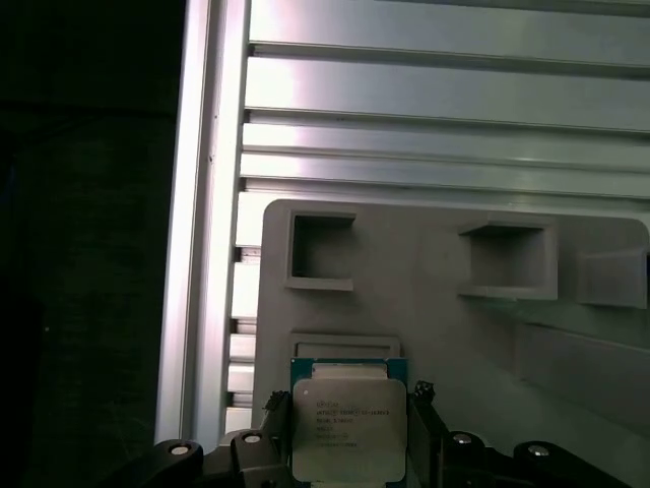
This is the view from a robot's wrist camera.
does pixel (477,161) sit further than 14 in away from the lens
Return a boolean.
False
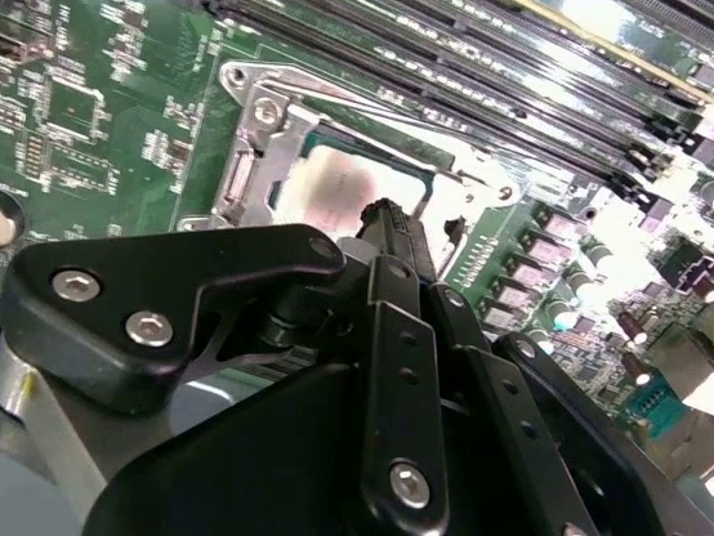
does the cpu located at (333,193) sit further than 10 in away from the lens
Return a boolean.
False
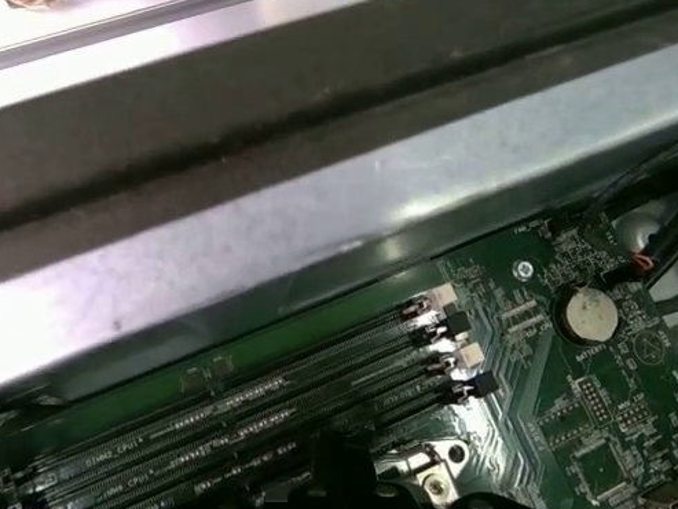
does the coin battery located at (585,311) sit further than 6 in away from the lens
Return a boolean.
True
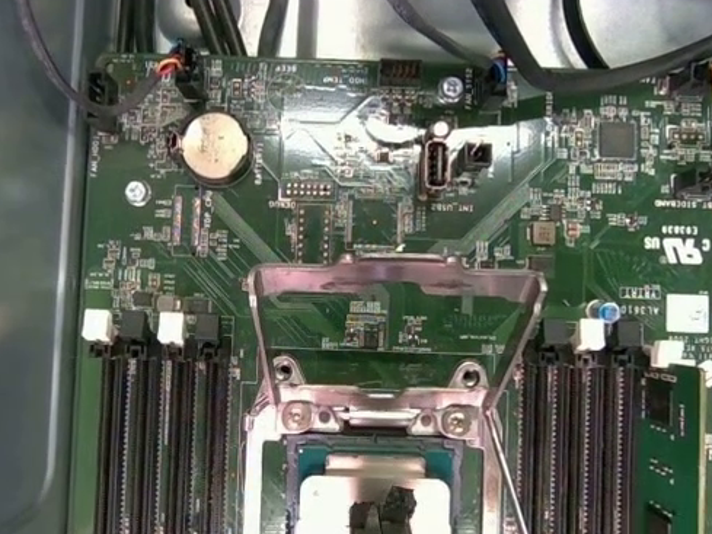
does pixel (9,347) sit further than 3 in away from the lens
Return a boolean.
True
